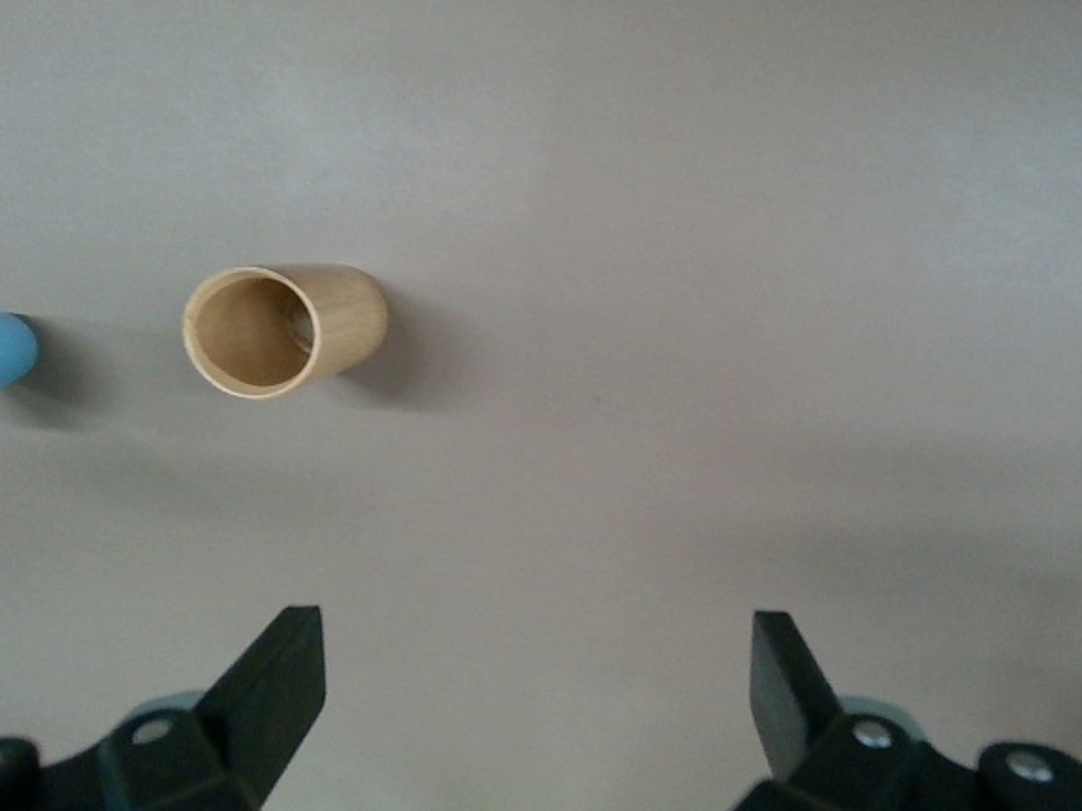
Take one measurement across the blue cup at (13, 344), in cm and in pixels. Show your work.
Physical span ≈ 5.2 cm
Edges: (13, 315), (13, 382)
Apparent span = 382 - 315 = 67 px
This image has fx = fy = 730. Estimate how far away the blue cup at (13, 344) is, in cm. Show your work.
Depth = focal length · physical span / apparent span = 730 · 5.2 / 67 = 56.7 cm
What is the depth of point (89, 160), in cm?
54.1
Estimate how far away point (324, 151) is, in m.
0.532
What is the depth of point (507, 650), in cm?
59.0
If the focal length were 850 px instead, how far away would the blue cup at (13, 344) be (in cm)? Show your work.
Depth = focal length · physical span / apparent span = 850 · 5.2 / 67 = 66.0 cm
